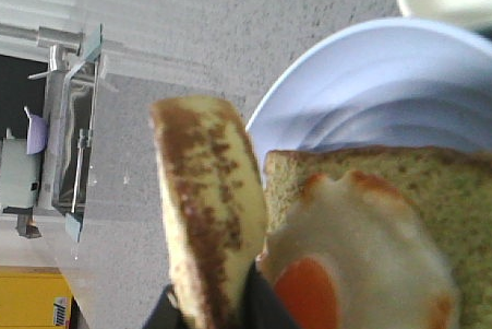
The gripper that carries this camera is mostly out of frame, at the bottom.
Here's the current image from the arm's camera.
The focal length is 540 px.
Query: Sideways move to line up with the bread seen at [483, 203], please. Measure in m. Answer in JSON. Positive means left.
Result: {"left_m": -0.066}
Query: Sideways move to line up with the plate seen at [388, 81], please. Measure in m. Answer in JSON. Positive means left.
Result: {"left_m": -0.064}
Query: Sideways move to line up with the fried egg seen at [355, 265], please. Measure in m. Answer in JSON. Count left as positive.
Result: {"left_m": -0.042}
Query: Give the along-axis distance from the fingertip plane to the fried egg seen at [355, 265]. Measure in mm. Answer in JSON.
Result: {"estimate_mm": 49}
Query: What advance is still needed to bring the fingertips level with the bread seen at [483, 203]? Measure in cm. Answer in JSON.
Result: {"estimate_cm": 2.7}
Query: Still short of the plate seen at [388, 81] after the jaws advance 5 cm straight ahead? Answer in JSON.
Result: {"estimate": true}
